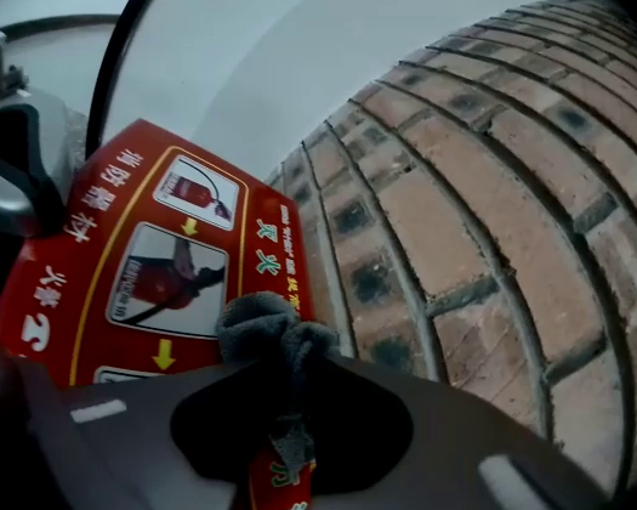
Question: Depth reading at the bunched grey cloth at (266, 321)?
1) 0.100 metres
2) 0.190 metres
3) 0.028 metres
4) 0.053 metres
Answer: 1) 0.100 metres

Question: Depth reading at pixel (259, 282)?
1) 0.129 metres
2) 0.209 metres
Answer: 1) 0.129 metres

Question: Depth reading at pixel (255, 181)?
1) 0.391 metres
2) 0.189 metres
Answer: 2) 0.189 metres

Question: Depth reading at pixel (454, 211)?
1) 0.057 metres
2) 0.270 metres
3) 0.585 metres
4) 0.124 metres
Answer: 4) 0.124 metres

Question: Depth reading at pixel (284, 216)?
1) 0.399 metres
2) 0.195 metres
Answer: 2) 0.195 metres

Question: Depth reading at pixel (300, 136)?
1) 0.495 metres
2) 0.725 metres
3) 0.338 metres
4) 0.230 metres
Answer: 3) 0.338 metres

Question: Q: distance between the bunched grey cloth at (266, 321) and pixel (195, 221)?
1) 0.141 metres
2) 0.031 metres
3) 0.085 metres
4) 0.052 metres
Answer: 3) 0.085 metres

